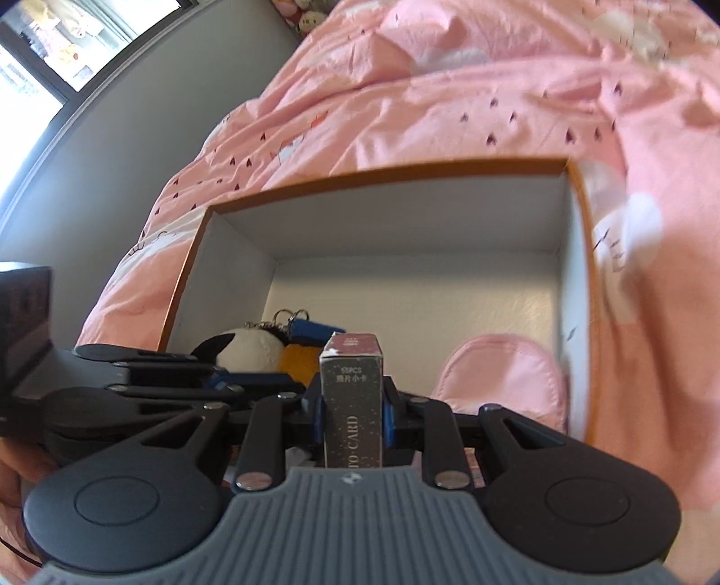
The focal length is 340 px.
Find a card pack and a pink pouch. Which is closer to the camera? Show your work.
Card pack: at (353, 405), depth ≈ 10.2 cm
Pink pouch: at (509, 378), depth ≈ 17.9 cm
Compare the depths: 10.2 < 17.9
Closer to the camera: card pack
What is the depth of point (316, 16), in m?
1.26
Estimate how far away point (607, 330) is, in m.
0.20
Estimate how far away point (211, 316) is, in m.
0.29
